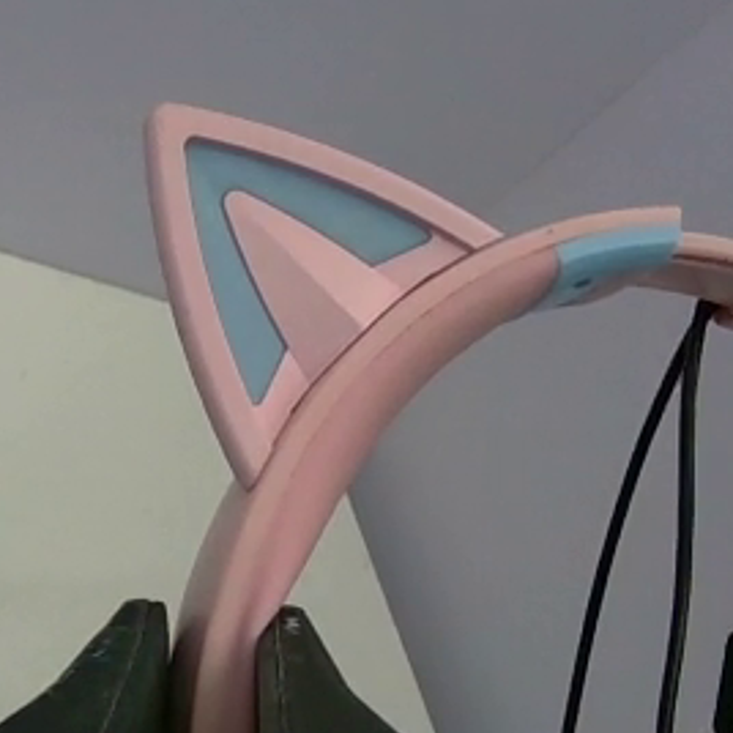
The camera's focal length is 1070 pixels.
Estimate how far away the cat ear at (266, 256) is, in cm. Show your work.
True size: about 3.8 cm
Edges: (148, 139), (352, 341)
Size in pixels = sqrt((352 - 148)^2 + (341 - 139)^2) = 287 px
Distance from the camera = focal length * true size / size in pixels = 1070 * 3.8 / 287 = 14.2 cm
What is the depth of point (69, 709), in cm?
10.4
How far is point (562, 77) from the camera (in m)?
0.84
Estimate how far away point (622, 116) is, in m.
0.88
